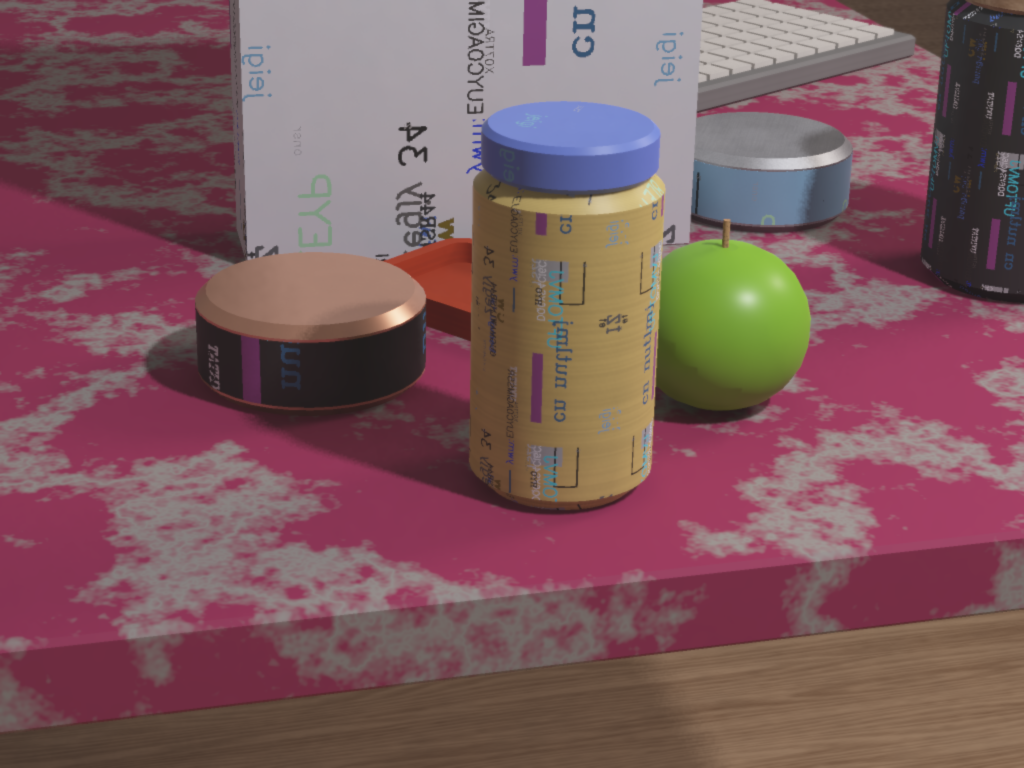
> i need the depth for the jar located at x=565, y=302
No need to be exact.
63 cm
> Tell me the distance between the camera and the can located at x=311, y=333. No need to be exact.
72 cm
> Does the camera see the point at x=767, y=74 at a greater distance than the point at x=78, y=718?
Yes
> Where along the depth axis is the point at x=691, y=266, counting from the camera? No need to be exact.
72 cm
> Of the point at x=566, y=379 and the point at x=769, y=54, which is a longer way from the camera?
The point at x=769, y=54
